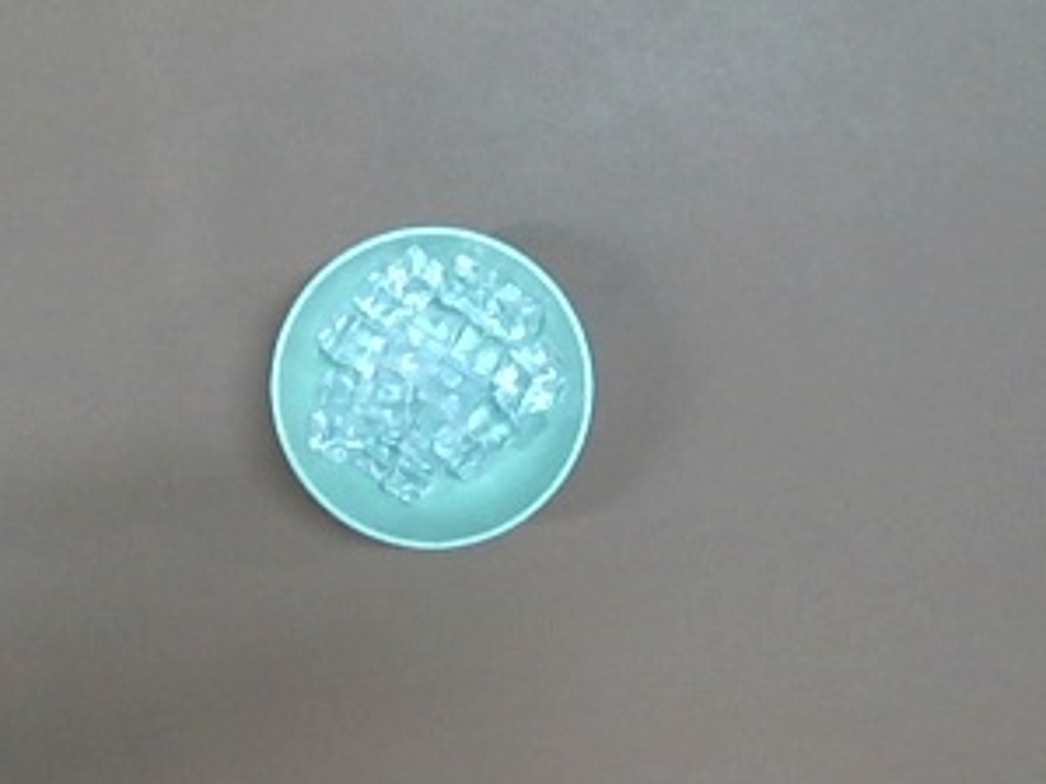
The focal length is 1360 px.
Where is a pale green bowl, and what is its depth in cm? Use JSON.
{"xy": [299, 442], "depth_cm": 58.0}
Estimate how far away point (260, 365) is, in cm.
61.5
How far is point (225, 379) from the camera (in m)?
0.617
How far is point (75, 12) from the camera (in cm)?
58.0
